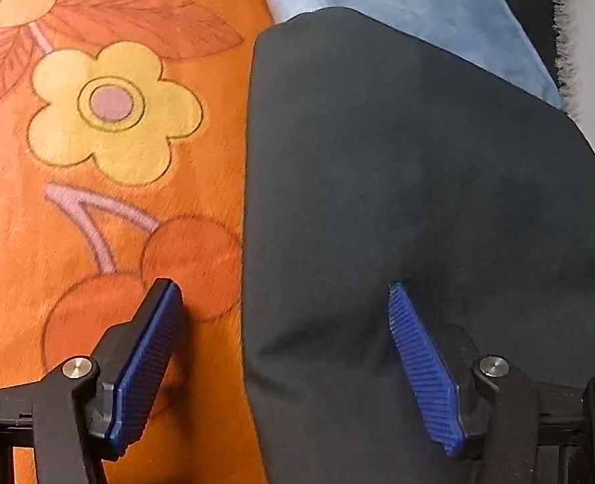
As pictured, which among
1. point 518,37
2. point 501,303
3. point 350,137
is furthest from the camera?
point 518,37

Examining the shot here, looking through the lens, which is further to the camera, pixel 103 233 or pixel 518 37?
pixel 518 37

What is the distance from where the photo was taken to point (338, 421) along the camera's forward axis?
0.11 m

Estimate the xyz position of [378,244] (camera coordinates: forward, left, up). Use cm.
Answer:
(12.9, -2.6, -0.1)

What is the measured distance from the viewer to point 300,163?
12.8 cm

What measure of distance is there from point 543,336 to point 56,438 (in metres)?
0.18

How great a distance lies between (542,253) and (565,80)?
0.39 m

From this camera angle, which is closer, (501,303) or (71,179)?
(71,179)

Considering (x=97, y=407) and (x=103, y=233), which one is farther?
(x=103, y=233)

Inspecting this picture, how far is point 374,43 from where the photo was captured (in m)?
0.14

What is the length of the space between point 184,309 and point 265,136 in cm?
6.2

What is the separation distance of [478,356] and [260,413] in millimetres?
64

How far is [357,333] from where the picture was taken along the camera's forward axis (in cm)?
12.2

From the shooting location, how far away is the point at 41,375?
0.311ft

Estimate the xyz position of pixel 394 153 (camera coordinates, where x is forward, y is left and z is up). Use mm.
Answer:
(136, -34, 30)

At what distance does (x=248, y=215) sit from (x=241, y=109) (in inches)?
2.24

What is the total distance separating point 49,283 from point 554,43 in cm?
57.2

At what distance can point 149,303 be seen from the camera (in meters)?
0.10

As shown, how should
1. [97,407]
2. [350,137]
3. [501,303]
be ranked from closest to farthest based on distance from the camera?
1. [97,407]
2. [350,137]
3. [501,303]

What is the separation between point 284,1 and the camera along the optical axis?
16.8cm

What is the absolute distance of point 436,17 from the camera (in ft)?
0.76

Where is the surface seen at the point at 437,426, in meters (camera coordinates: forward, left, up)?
(0.078, -0.030, -0.040)

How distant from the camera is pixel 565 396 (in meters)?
0.07
